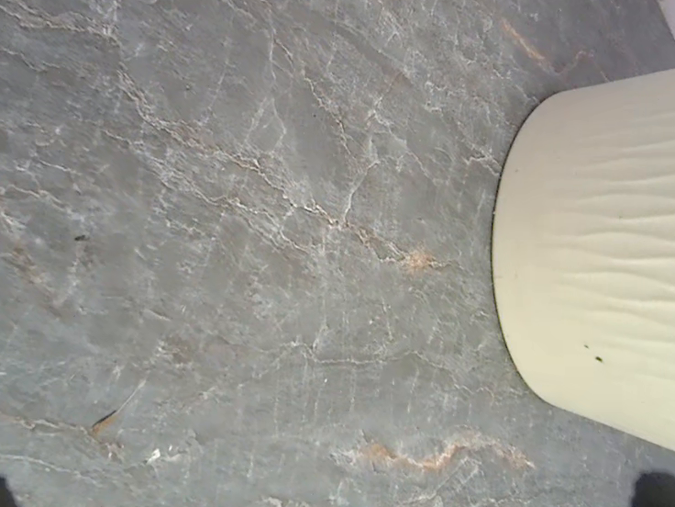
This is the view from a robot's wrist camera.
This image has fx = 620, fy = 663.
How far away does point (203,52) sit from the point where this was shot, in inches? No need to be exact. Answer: 10 in
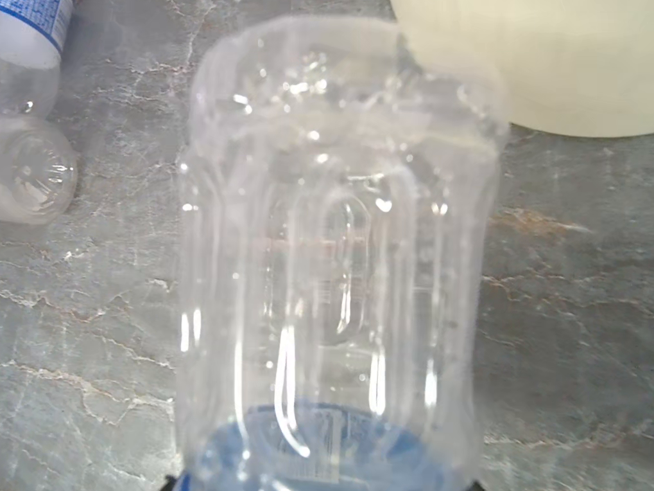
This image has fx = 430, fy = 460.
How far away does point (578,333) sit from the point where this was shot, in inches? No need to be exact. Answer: 8 in
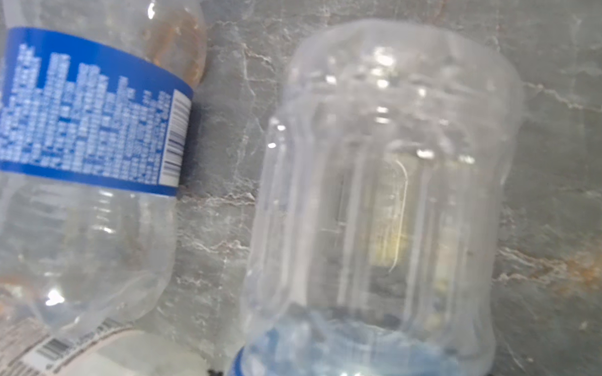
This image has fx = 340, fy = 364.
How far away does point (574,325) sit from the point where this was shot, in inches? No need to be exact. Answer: 4 in
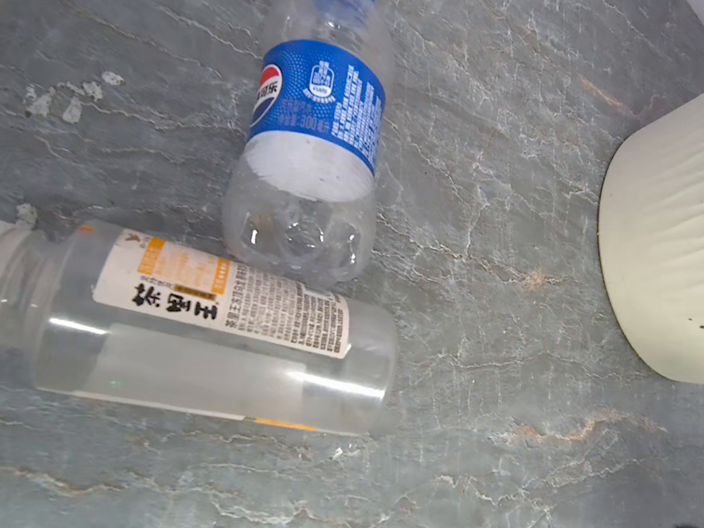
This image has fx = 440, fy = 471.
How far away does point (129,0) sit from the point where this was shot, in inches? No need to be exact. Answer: 9 in
